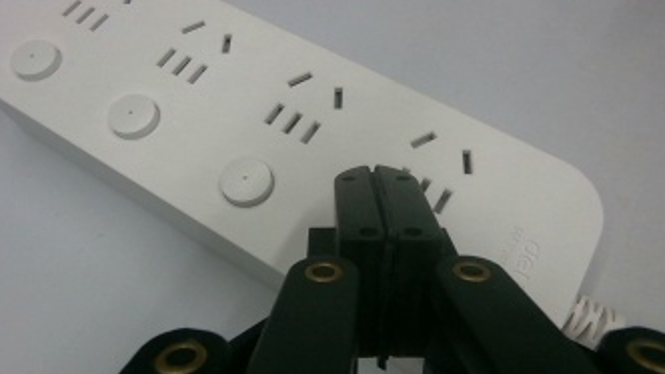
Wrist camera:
Q: Which of the power strip or the round button @ (247, 181) has the larger y coordinate if y increases downward in the image?
A: The round button
Q: If fog creeps into the image from the top edge, which of the round button @ (247, 181) or the power strip is swallowed first?
A: The power strip
Q: Which side edge of the image, right or left, would the power strip reach first if pushed sideways along the shortest route out?
A: Left
